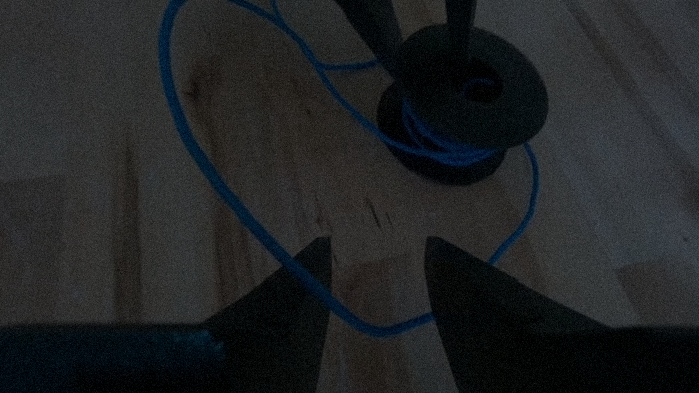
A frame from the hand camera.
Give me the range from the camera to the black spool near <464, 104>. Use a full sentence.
Seen from the camera, the black spool near <464, 104> lies at a depth of 12.9 centimetres.
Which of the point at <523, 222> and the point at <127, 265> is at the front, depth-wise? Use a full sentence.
Of the point at <127, 265> and the point at <523, 222>, the one nearer the lens is the point at <127, 265>.
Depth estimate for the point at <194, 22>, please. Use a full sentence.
From where the picture was taken, the point at <194, 22> is about 18.3 centimetres away.
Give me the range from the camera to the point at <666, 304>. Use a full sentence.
In camera coordinates, the point at <666, 304> has a depth of 15.2 centimetres.
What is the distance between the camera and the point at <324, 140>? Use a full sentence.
The distance between the lens and the point at <324, 140> is 16.1 centimetres.
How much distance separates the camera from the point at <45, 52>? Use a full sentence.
Measured from the camera, the point at <45, 52> is 15.9 centimetres away.
